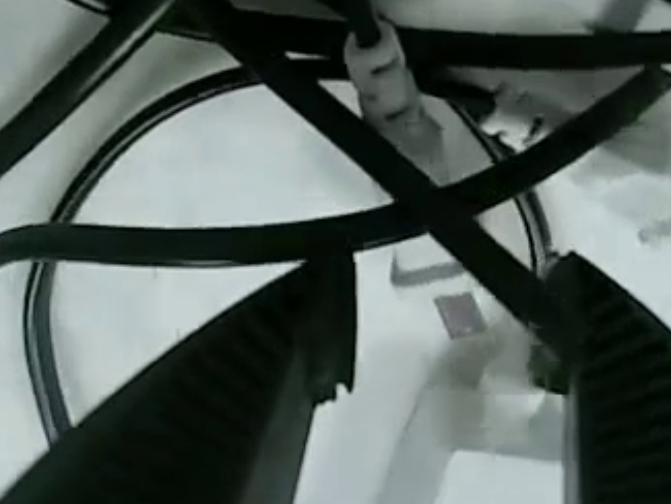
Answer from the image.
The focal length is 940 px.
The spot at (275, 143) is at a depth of 15.3cm.
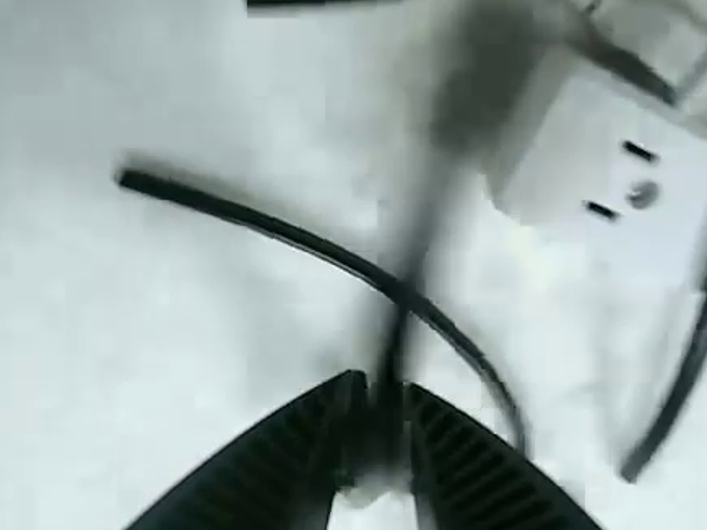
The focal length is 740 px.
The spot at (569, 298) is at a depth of 16.3cm.
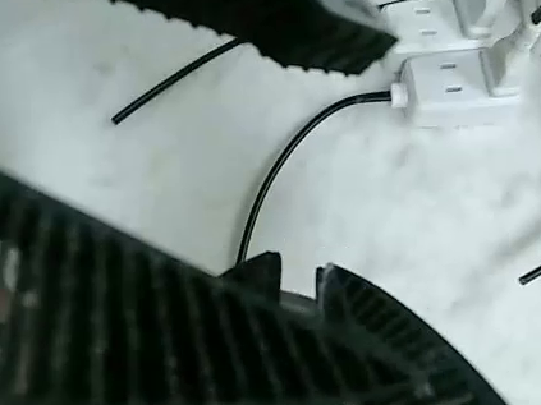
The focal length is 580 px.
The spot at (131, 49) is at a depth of 27.7cm.
